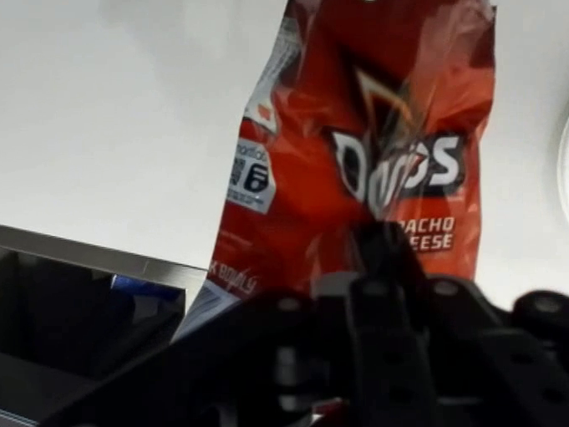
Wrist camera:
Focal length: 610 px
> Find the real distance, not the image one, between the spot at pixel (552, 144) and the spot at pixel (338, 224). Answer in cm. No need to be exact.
21
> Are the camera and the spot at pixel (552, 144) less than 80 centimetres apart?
Yes
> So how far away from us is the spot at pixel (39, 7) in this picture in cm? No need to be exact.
41
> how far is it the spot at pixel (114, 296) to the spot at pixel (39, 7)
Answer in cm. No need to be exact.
21
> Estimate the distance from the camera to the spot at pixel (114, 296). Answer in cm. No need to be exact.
45
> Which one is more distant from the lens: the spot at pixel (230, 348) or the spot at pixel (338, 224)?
spot at pixel (338, 224)
